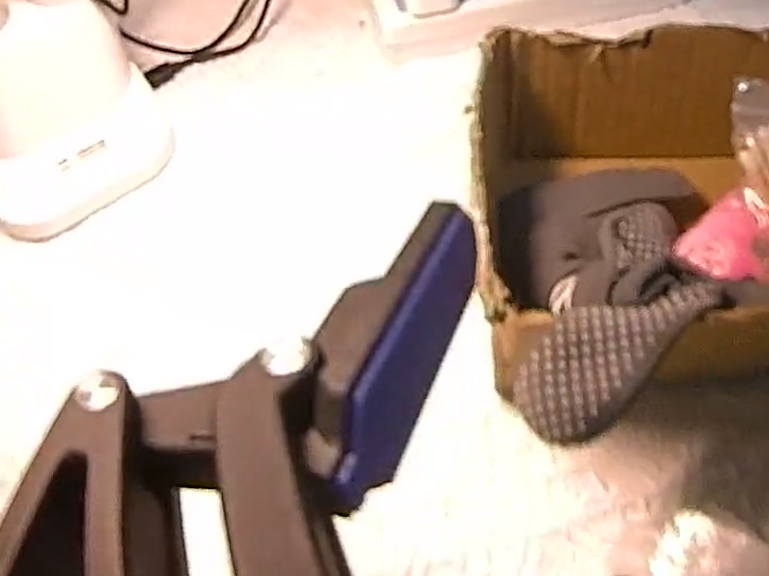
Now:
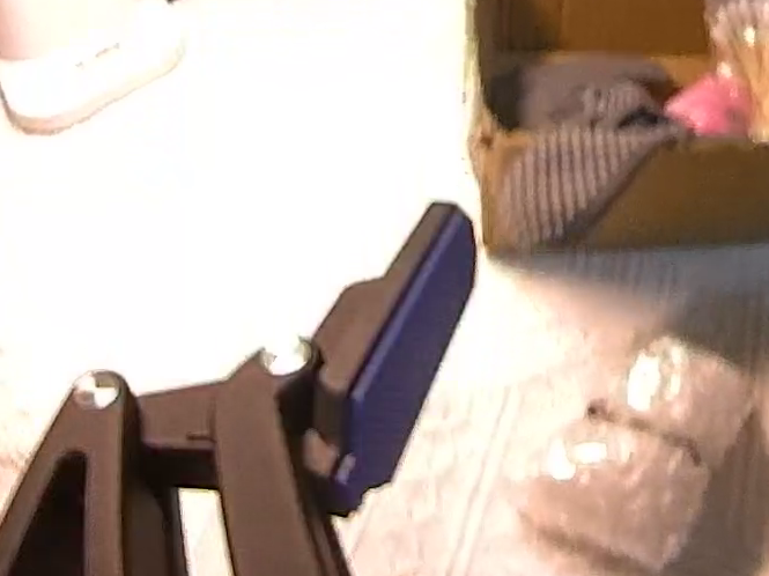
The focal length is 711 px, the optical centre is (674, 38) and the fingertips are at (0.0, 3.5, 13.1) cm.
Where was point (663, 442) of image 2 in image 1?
out of view
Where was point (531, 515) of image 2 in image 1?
out of view
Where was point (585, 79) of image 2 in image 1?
[602, 203]
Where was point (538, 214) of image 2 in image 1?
[559, 409]
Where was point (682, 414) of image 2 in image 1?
out of view
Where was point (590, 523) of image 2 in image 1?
out of view
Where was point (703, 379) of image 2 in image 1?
[731, 556]
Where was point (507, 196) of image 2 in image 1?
[525, 386]
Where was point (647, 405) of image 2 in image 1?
out of view
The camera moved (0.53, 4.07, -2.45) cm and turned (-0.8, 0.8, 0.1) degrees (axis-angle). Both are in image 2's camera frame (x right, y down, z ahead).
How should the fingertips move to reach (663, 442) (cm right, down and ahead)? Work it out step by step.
Same point in image 1: out of view, so can't triangulate
Depth ~ 15.9 cm
Right of the camera ~ -0.3 cm
Down from the camera ~ 10.2 cm
From the fingertips = (right, down, depth) - fingertips = (-0.3, 10.2, 15.9) - (0.0, 3.5, 13.1) = (-0.3, 6.7, 2.8) cm
Is that point where the fingertips would close? no
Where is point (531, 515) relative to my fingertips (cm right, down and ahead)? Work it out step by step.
Same point in image 1: out of view, so can't triangulate
Depth ~ 15.6 cm
Right of the camera ~ -3.8 cm
Down from the camera ~ 12.8 cm
From the fingertips = (right, down, depth) - fingertips = (-3.8, 12.8, 15.6) - (0.0, 3.5, 13.1) = (-3.8, 9.3, 2.5) cm
Is that point where the fingertips would close? no
